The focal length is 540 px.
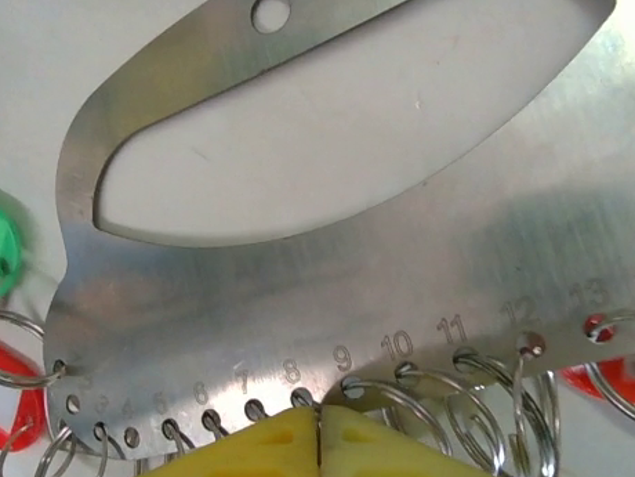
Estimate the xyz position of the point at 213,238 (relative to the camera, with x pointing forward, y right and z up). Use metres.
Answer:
(0.110, -0.021, 0.000)

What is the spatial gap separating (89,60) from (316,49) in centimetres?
5.2

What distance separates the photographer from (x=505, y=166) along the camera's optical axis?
0.087 metres

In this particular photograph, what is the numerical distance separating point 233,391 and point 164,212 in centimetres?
4.0

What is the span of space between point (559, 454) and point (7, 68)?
14.0 cm

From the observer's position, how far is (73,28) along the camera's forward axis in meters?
0.118

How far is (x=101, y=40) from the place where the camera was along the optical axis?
11.6 cm

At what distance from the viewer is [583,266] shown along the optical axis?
0.083m

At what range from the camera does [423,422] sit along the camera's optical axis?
0.298ft

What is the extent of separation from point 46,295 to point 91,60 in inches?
2.14

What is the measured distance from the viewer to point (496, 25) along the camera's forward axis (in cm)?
9.1

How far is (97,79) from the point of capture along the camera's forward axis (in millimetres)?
117

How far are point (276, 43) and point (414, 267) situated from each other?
5.0 centimetres

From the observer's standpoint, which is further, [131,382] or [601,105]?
[131,382]

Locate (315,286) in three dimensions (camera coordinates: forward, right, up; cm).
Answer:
(9.8, 0.0, -0.9)

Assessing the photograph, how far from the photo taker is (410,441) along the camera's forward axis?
3.05 inches

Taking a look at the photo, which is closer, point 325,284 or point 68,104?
point 325,284

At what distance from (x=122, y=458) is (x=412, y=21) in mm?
104

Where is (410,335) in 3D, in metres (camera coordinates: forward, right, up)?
(0.092, 0.016, -0.016)

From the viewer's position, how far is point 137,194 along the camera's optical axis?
0.115m

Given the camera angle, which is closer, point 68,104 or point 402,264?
point 402,264
